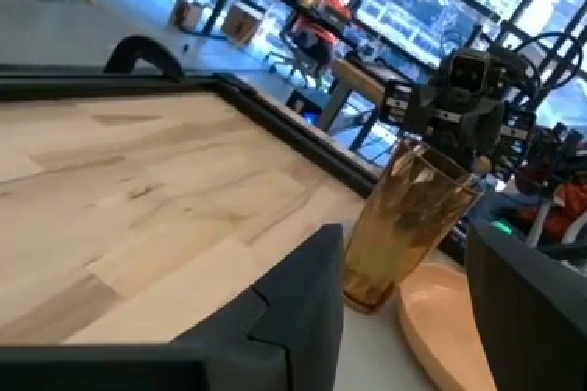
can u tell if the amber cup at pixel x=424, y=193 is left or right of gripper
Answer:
right
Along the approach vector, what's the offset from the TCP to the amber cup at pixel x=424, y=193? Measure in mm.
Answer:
322
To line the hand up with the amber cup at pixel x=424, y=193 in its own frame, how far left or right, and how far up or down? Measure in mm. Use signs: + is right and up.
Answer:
[48, -131]
